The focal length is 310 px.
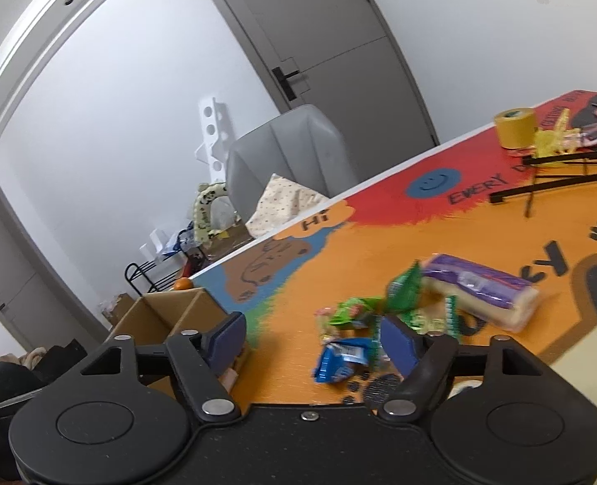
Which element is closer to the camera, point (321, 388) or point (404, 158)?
point (321, 388)

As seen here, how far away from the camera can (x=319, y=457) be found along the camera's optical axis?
0.144ft

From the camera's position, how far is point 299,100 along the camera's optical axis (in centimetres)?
179.7

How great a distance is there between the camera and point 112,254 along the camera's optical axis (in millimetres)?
2258

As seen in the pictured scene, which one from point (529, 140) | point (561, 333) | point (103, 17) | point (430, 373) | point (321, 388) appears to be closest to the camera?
point (430, 373)

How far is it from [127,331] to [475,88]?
57.36 inches

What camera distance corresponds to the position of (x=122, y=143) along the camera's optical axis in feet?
6.10

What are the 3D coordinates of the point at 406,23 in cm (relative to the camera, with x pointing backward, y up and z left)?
(-129.8, 119.2, -57.2)

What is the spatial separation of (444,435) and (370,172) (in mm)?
2090

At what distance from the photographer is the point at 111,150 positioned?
73.78 inches

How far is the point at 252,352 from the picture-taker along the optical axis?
353 mm

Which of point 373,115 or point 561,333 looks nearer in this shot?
point 561,333

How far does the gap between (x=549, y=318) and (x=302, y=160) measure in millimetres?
1001

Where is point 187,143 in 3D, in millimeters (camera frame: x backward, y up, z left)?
(-1895, 653, 740)

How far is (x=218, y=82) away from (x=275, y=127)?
36.76 inches

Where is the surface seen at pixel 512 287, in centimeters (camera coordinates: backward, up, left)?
(-20.1, -3.5, -16.7)

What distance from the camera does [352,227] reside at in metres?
0.48

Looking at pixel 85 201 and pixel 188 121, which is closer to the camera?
pixel 188 121

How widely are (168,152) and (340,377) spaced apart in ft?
6.67

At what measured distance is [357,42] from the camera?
1.62 meters

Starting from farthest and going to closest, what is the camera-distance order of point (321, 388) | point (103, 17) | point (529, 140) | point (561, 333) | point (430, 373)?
point (103, 17)
point (529, 140)
point (321, 388)
point (561, 333)
point (430, 373)

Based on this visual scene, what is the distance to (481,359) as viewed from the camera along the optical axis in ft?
0.25

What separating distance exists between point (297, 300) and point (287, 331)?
5.3cm
